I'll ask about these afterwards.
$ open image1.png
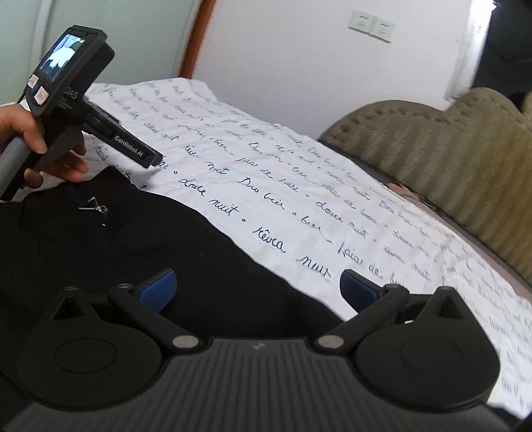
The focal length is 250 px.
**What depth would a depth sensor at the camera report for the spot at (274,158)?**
44.5 cm

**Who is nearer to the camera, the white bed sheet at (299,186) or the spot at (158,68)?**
the white bed sheet at (299,186)

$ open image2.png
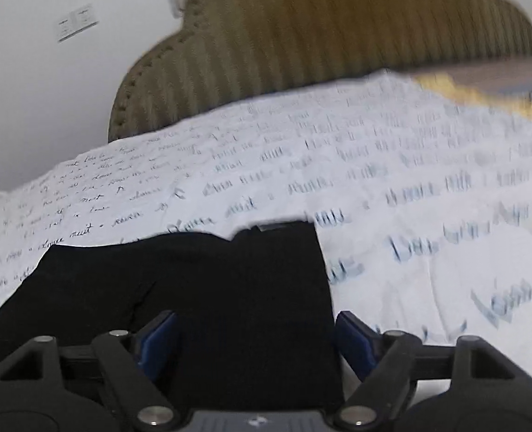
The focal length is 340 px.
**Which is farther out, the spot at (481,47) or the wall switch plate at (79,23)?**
the spot at (481,47)

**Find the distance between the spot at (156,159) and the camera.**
60.3 cm

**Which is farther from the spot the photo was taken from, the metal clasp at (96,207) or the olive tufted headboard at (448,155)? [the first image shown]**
the olive tufted headboard

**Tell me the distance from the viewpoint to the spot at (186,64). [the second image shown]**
109.8 cm

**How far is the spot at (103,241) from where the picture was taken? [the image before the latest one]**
18.6 cm

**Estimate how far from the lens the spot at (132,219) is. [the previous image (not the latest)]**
22.1 cm

